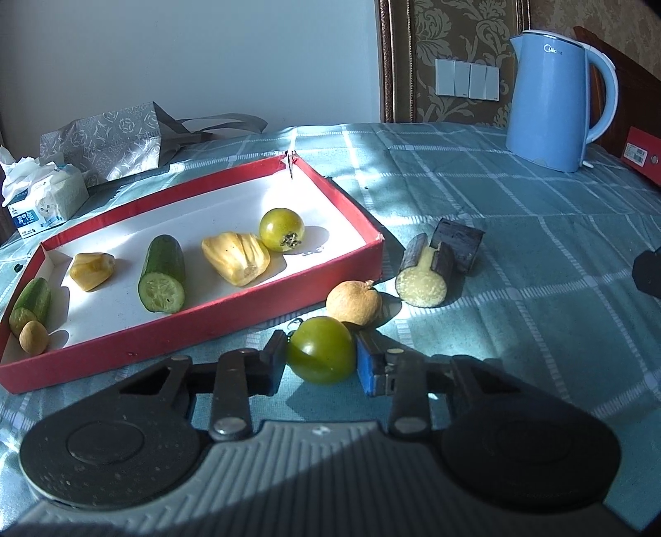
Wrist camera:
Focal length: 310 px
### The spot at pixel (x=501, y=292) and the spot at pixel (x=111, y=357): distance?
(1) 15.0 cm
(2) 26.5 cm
(2)

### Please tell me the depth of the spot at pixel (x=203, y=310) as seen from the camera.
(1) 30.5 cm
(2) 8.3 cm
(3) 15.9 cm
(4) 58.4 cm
(3)

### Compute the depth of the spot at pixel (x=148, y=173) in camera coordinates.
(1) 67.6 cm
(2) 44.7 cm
(2)

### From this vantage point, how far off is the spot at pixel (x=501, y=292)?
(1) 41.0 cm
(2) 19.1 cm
(2)

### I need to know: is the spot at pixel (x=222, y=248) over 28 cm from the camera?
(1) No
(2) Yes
(1)

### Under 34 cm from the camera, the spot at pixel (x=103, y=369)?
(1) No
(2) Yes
(2)

